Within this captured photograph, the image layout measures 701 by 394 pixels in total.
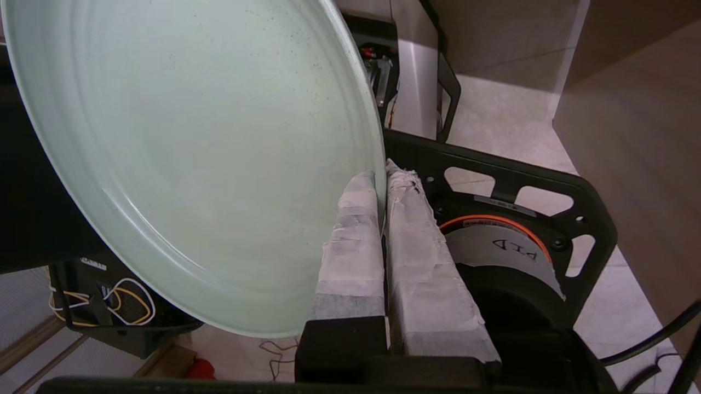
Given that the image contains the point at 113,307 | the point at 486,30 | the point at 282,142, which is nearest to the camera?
the point at 282,142

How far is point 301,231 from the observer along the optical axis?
7.21 inches

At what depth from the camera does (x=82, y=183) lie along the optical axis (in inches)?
7.99

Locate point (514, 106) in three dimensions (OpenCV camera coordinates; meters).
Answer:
(0.409, -0.232, 0.882)

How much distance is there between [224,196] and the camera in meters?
0.198

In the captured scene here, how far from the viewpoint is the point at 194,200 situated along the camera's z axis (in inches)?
8.17

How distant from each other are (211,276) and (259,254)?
3.9cm

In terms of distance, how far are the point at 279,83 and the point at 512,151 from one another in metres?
0.918

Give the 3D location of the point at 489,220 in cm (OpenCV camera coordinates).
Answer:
(9.1, 1.4, 23.3)

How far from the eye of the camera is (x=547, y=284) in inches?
7.48

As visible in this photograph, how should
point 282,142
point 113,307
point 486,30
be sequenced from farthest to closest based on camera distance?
point 486,30
point 113,307
point 282,142

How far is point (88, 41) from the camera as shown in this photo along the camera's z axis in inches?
6.77

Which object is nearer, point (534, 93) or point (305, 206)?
point (305, 206)

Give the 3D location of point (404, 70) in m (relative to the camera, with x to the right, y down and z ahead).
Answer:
(0.115, -0.280, 0.764)

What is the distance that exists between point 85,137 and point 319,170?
5.63 inches

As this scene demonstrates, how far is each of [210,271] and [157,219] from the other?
0.149 ft

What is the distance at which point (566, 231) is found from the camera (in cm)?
24.1

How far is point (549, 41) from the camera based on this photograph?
2.601 ft

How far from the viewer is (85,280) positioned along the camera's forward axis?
401 mm

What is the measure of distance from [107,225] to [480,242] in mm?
223

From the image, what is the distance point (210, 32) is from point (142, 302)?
1.120 feet

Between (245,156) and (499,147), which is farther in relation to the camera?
(499,147)

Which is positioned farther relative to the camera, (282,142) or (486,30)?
(486,30)
